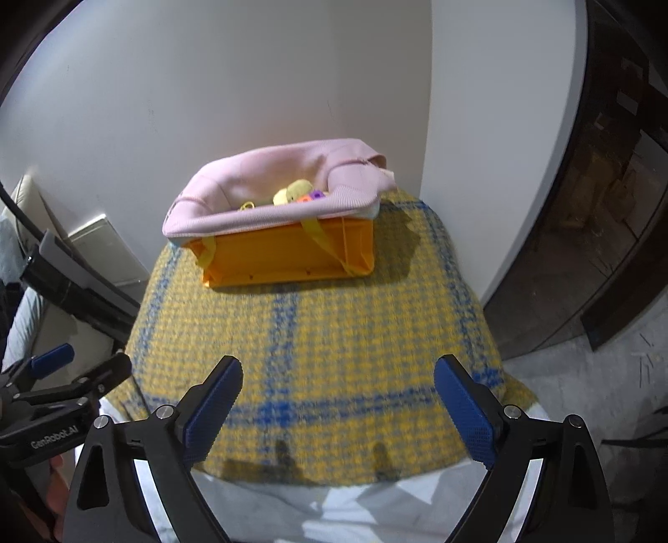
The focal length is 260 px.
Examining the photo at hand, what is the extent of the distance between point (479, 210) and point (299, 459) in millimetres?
409

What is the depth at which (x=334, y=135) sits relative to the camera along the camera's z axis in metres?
0.467

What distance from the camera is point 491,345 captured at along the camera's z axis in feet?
1.000

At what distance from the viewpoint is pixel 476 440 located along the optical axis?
2.54 inches

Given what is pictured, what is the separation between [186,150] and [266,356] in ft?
1.585

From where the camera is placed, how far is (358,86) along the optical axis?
1.243 feet

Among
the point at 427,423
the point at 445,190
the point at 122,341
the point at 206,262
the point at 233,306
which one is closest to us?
the point at 427,423

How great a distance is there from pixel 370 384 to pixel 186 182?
59.5 centimetres

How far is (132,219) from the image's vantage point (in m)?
0.574

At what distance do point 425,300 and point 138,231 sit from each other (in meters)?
0.812

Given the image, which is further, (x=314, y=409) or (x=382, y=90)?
(x=382, y=90)

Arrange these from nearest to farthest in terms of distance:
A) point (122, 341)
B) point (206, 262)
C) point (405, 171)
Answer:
point (206, 262), point (405, 171), point (122, 341)

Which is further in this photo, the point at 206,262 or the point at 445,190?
the point at 445,190

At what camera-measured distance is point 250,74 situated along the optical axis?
0.340 m

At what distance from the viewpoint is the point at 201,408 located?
0.071m

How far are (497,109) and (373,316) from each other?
33.0cm

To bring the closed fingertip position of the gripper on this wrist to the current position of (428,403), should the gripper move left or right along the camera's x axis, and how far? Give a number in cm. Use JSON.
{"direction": "right", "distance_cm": 10.8}

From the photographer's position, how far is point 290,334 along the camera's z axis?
0.349 metres

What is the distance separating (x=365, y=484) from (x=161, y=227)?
2.568 feet

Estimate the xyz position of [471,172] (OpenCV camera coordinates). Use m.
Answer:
(0.205, -0.173, 0.323)

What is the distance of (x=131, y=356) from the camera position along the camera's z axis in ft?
1.102

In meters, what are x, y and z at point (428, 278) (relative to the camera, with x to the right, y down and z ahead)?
(0.140, -0.013, 0.373)

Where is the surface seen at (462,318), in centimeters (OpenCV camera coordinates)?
(17.9, 4.4, 33.2)

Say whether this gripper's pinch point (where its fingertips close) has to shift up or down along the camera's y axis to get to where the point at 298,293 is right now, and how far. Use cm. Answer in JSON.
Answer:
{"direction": "up", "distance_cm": 2.6}

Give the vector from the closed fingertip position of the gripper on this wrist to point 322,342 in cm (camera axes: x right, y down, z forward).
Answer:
(-2.0, 3.7, 20.9)

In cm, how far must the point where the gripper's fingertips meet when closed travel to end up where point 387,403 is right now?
19.0

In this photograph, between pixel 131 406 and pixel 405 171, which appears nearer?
pixel 131 406
